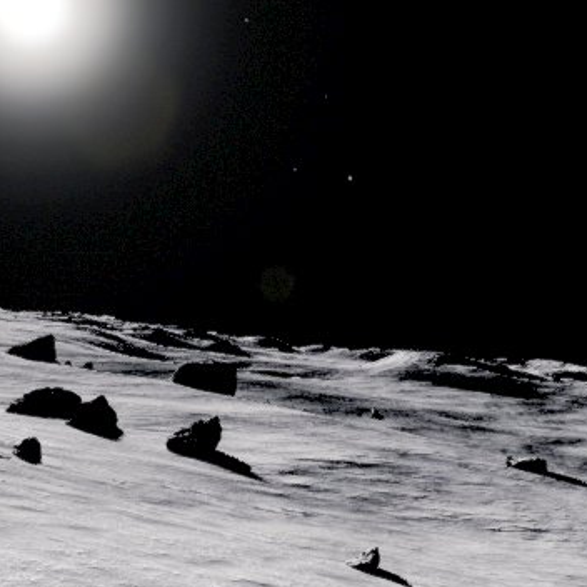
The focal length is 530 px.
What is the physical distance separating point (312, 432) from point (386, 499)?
2286cm

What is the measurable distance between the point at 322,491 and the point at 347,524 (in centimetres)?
675

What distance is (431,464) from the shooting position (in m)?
36.1

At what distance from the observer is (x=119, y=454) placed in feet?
71.6

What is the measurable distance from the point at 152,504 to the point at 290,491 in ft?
31.2

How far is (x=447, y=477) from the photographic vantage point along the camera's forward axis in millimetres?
31279

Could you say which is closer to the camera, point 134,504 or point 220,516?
point 134,504

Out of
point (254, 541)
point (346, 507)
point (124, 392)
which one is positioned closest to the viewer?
point (254, 541)

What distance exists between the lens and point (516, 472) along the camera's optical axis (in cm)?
3852

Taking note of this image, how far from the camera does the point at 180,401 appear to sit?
67.2 m

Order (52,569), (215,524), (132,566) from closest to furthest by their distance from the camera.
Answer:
(52,569) → (132,566) → (215,524)

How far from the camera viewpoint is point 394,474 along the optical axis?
30121mm

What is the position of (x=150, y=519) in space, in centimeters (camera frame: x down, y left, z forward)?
(471, 285, 1060)

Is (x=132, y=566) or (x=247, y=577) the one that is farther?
(x=247, y=577)

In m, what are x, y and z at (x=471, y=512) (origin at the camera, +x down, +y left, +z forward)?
(10.14, -8.06, 22.35)

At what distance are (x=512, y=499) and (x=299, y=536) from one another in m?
19.0

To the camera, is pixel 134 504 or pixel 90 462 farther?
pixel 90 462

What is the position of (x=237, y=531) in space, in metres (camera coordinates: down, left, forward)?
(5.57, 1.25, 11.75)

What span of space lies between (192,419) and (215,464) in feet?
75.7

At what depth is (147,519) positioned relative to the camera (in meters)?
10.5

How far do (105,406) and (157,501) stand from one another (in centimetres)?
2188

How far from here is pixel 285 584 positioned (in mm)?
7390

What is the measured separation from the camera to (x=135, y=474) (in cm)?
1755
